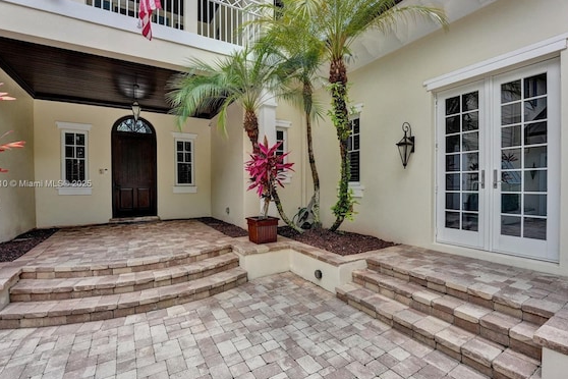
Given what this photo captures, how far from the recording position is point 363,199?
5.36 metres

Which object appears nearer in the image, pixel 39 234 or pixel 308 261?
pixel 308 261

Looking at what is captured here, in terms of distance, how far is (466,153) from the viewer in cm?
397

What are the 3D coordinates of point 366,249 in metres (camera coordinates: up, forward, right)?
(-0.93, 4.37, 1.30)

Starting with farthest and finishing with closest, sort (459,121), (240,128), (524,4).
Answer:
(240,128)
(459,121)
(524,4)

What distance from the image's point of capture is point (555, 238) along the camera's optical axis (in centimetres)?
317

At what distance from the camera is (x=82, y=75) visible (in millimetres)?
5296

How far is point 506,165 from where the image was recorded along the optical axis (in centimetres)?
357

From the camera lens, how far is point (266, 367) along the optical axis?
2.31 metres

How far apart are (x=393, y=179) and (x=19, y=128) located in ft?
23.4

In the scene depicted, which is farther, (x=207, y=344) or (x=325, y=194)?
(x=325, y=194)

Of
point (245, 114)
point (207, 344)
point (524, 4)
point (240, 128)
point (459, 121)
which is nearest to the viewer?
point (207, 344)

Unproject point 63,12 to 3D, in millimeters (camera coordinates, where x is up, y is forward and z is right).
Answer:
(2442, 3837, -3045)

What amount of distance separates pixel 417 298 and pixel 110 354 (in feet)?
9.82

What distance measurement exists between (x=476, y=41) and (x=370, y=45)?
1.71 metres

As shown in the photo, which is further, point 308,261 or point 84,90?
point 84,90

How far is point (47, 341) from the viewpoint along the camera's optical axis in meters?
2.70

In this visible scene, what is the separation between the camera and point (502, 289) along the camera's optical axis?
2718 millimetres

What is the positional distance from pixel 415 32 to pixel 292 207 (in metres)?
4.21

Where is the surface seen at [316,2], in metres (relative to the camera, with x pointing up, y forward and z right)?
(2.45, 3.59, 0.42)

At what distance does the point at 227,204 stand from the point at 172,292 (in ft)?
12.1

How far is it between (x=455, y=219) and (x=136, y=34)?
5.61 metres

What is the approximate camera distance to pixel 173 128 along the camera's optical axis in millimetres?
7762
